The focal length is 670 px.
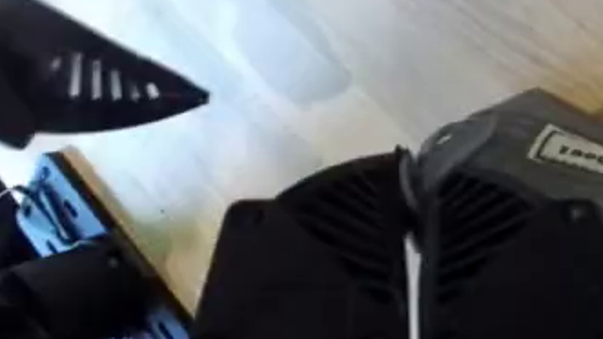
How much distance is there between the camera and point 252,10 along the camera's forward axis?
1.176ft

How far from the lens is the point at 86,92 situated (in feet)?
0.832

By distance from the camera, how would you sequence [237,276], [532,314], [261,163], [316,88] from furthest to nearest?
[261,163], [316,88], [237,276], [532,314]

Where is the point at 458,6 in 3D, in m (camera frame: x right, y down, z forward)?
(0.069, -0.072, 0.284)

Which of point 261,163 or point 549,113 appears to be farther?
point 261,163

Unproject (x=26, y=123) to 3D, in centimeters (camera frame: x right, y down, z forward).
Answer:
(-9.3, -1.7, 24.7)

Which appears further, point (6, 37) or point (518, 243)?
point (6, 37)

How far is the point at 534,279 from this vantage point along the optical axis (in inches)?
4.77

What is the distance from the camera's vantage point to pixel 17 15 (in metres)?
0.239

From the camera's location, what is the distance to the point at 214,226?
0.407 meters

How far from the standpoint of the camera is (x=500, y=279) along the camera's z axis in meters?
0.122

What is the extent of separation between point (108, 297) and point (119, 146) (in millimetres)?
93

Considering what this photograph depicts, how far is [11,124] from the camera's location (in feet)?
0.808

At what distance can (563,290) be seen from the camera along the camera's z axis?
0.118 meters

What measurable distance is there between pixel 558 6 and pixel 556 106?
42 mm

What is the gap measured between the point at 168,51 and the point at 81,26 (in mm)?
154

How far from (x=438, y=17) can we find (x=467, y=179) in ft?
0.498

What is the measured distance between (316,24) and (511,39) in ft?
0.342

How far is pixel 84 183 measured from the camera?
47.6cm

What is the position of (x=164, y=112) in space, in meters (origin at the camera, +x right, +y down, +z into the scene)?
(-0.052, -0.023, 0.269)

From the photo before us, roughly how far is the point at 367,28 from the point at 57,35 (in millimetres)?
136

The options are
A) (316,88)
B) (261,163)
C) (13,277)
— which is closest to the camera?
(316,88)

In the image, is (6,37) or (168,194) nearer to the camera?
(6,37)
